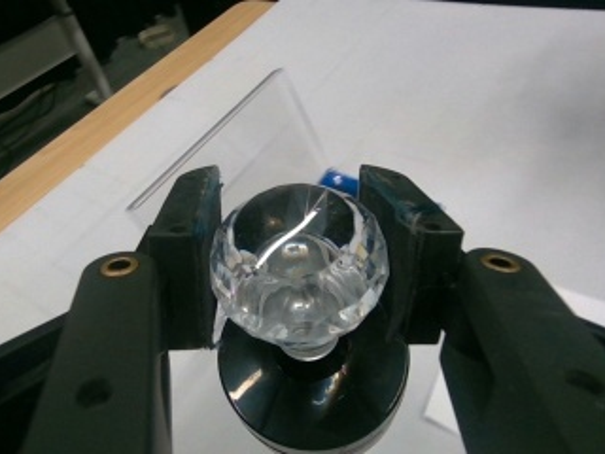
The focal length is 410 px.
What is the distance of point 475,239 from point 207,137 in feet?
0.60

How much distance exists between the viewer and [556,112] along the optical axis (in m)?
0.35

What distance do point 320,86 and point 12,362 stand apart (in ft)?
1.28

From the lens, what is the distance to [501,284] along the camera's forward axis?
0.07 metres

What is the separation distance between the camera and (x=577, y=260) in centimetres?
26.3

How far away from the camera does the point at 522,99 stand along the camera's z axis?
369 mm

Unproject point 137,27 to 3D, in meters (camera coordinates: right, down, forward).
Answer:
(-0.852, -1.028, 2.039)

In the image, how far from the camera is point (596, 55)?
0.40 meters

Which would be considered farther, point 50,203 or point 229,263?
point 50,203

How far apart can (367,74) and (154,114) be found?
220 mm

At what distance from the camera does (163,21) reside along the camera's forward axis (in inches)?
84.44

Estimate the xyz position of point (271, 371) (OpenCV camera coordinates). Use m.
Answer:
(-0.008, 0.036, 0.100)

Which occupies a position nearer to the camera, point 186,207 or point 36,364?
point 36,364

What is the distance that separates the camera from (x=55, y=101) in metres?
1.73

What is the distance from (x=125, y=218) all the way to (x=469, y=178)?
26.6 cm

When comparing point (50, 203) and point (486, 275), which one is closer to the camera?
point (486, 275)

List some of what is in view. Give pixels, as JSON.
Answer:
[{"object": "stamp", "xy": [299, 265]}]

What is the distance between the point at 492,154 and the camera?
0.33 metres
